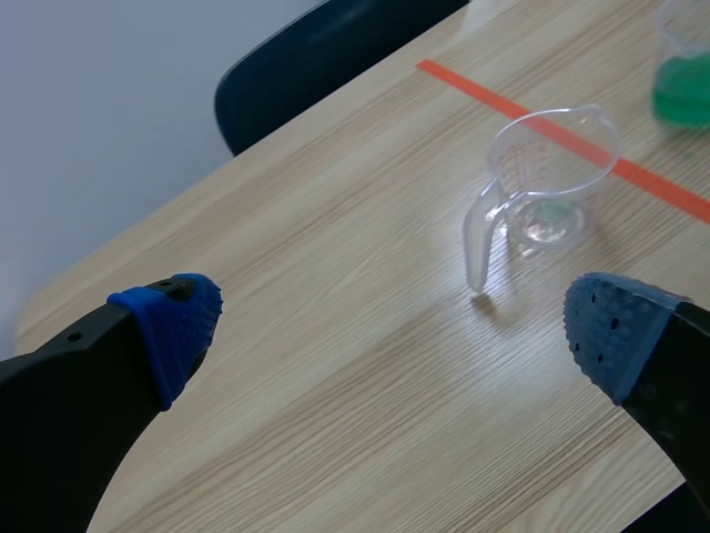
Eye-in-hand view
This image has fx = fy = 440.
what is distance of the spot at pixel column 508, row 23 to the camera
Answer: ~58.8 cm
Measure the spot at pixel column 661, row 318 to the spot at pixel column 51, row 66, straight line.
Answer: ~84.5 cm
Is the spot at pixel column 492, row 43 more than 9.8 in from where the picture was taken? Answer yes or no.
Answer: yes
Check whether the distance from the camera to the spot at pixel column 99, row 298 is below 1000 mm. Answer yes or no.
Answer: yes
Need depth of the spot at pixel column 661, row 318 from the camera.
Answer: ~7.9 cm
